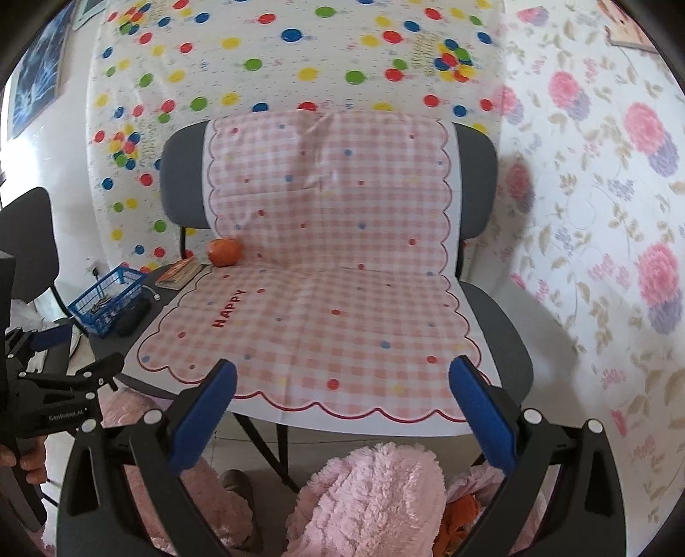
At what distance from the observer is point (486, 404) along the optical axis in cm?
7.5

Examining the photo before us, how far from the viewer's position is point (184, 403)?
0.072 metres

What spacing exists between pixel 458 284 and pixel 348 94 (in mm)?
552

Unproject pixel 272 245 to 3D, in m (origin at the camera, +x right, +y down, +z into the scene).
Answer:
(-0.160, -0.101, 0.586)

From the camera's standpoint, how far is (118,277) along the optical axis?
0.427 m

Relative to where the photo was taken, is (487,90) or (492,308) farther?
(487,90)

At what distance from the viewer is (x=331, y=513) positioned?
22.1 cm

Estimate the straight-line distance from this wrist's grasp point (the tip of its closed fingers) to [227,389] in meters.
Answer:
0.058

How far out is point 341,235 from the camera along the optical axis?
1.881 feet

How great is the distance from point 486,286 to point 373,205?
0.541m

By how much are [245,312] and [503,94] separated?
939mm

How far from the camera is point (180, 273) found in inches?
19.66

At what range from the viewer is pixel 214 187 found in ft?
1.744

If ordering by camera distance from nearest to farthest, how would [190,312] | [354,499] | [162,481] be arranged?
[162,481] < [354,499] < [190,312]

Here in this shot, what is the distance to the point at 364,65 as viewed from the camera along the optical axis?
19.94 inches

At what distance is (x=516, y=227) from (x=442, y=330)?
480 millimetres

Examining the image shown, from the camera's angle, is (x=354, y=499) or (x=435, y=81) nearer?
(x=354, y=499)

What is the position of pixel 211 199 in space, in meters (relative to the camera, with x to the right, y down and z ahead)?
(-0.307, -0.213, 0.543)

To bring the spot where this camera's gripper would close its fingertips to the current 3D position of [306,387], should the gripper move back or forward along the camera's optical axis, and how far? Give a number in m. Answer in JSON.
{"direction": "forward", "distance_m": 0.190}

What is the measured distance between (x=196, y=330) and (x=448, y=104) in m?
0.832

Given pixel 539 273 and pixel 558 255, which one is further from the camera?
pixel 539 273

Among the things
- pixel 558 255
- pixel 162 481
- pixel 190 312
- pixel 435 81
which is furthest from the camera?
pixel 435 81

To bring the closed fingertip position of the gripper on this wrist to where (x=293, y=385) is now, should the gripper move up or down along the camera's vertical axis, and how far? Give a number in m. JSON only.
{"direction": "down", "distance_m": 0.088}

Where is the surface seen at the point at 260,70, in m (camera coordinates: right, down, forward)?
(-0.213, -0.568, 0.487)

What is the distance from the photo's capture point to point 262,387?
1.045 ft

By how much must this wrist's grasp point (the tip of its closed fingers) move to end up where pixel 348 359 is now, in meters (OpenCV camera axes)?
(0.009, 0.061, 0.227)

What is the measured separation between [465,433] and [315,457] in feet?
1.705
